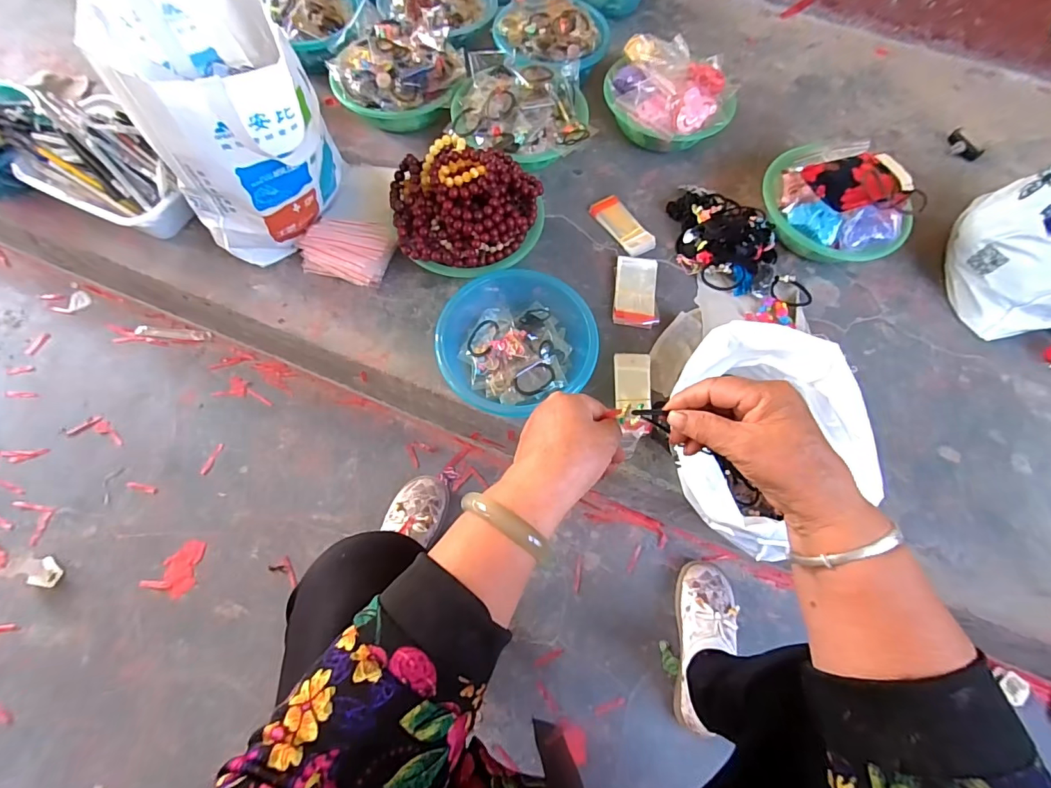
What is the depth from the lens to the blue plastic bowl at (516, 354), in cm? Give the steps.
Edge pixels: (433, 344), (600, 344)
Physical span across the line of sight ≈ 24.9 cm
Span in pixels = 600 - 433 = 167 px
Focal length ≈ 460 px
Depth = focal length * physical span / span in pixels = 460 * 24.9 / 167 = 68.6 cm
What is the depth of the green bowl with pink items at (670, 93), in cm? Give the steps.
Edge pixels: (603, 93), (735, 93)
Physical span across the line of sight ≈ 24.8 cm
Span in pixels = 735 - 603 = 132 px
Depth = focal length * physical span / span in pixels = 460 * 24.8 / 132 = 86.4 cm
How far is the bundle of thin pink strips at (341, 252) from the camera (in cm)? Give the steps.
Edge pixels: (298, 247), (396, 247)
Physical span across the line of sight ≈ 15.7 cm
Span in pixels = 396 - 298 = 98 px
Depth = focal length * physical span / span in pixels = 460 * 15.7 / 98 = 73.7 cm
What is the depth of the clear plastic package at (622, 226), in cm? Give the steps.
Edge pixels: (598, 201), (647, 252)
Physical span across the line of sight ≈ 12.5 cm
Span in pixels = sqrt((647 - 598)^2 + (252 - 201)^2) = 71 px
Depth = focal length * physical span / span in pixels = 460 * 12.5 / 71 = 81.0 cm
